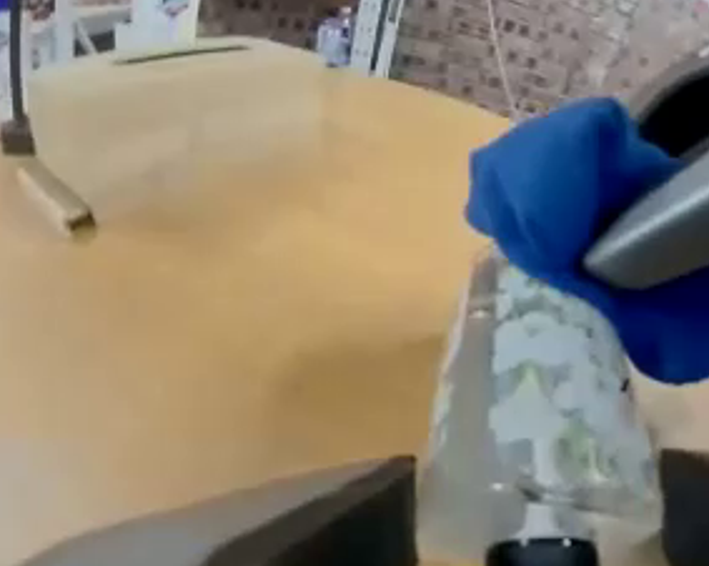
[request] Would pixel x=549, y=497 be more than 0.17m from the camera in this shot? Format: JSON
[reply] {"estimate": false}
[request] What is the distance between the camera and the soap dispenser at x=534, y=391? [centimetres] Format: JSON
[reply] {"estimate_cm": 9.5}
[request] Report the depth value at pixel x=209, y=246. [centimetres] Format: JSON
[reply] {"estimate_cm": 24.3}
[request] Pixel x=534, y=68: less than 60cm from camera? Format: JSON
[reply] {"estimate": false}
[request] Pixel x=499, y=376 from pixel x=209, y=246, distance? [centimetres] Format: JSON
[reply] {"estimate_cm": 19.6}
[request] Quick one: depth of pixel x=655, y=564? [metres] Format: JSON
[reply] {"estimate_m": 0.093}
